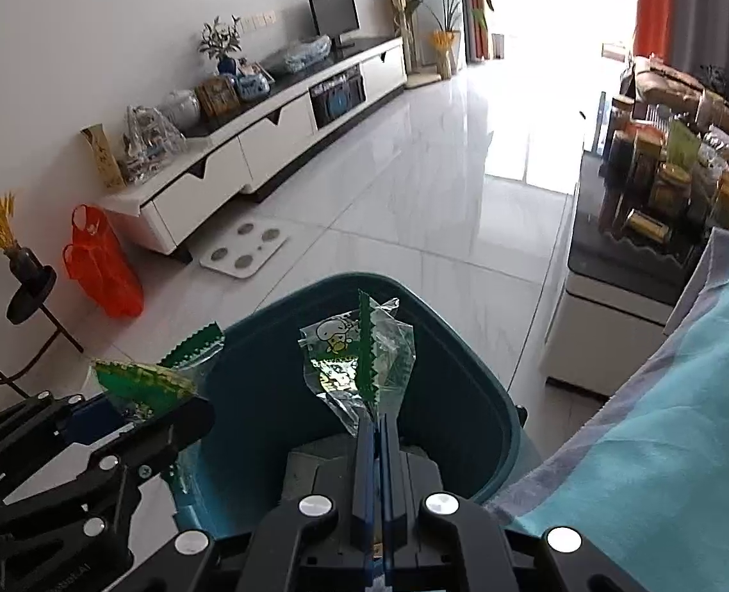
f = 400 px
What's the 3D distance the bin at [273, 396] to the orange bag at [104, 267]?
1.21 metres

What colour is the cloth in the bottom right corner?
Light blue with a greyish edge

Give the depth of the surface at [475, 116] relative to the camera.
2.10 metres

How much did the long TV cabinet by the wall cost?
The photo doesn't show what the cabinet cost, so I can't tell.

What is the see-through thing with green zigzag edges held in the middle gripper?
It's an empty plastic snack wrapper with a cartoon printed on it.

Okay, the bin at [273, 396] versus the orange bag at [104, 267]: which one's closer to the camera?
the bin

